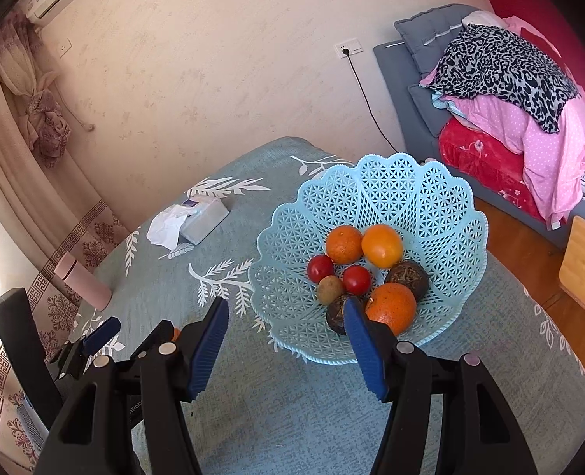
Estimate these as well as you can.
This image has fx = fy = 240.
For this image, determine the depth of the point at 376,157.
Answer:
Looks like 0.244 meters.
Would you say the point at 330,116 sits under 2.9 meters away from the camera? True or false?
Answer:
true
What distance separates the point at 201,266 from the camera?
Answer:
Roughly 0.364 meters from the viewpoint.
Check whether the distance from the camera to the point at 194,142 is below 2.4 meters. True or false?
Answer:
true
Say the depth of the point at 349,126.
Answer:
Estimated at 1.247 meters.
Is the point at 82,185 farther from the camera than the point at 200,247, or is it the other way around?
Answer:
Farther: the point at 82,185
